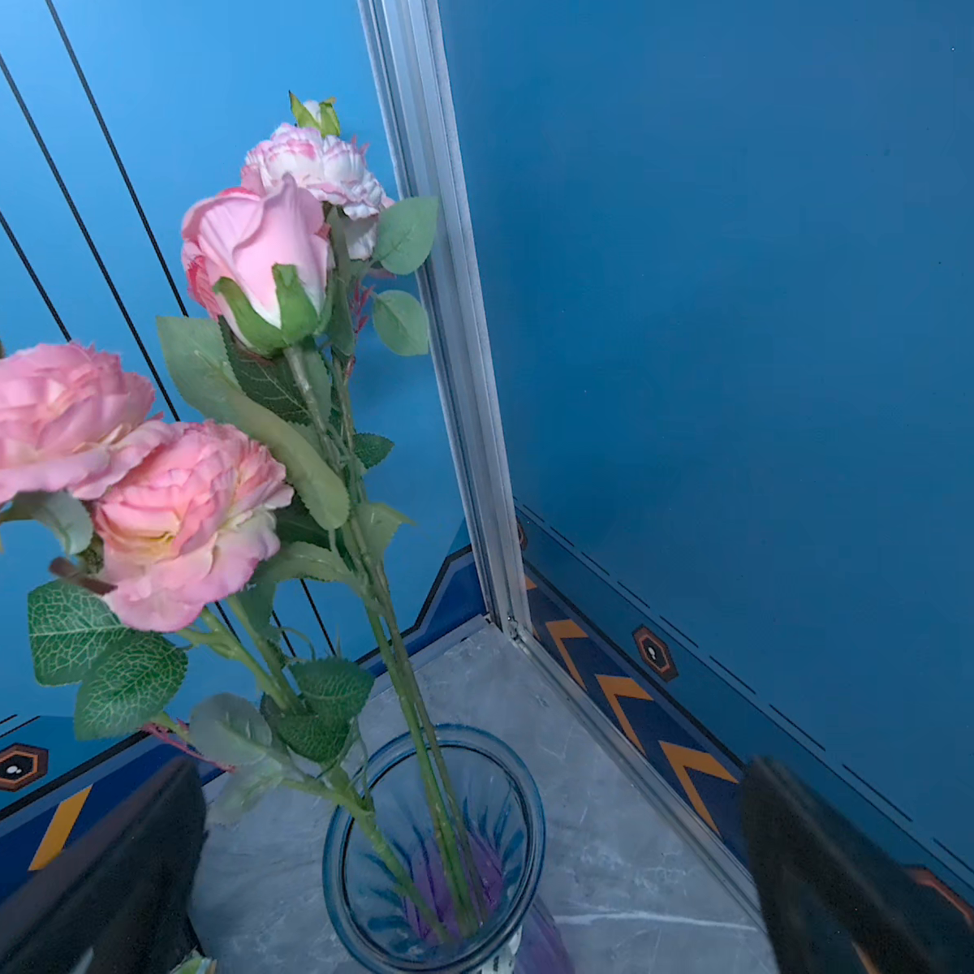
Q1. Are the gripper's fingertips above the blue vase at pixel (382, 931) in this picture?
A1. yes

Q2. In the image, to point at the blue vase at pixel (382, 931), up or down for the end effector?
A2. down

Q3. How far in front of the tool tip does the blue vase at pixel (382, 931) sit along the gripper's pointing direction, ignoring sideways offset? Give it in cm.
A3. 6.4 cm

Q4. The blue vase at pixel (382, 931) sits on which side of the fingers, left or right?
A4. left

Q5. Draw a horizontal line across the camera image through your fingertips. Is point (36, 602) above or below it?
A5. above

